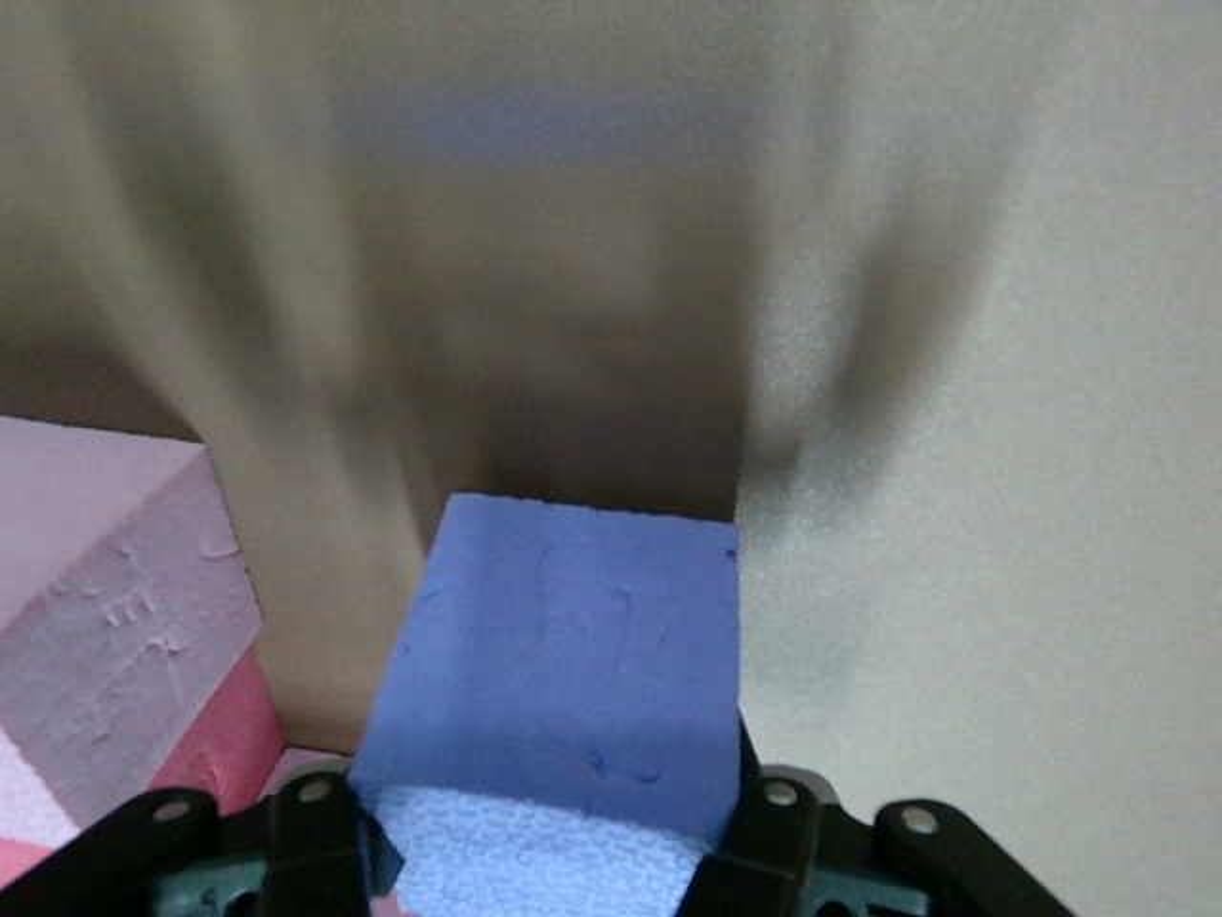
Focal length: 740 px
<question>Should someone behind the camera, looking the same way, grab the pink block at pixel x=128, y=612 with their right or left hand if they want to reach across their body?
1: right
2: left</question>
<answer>1</answer>
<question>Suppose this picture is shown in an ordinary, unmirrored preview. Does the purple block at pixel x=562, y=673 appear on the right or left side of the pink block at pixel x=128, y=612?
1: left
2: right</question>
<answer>2</answer>
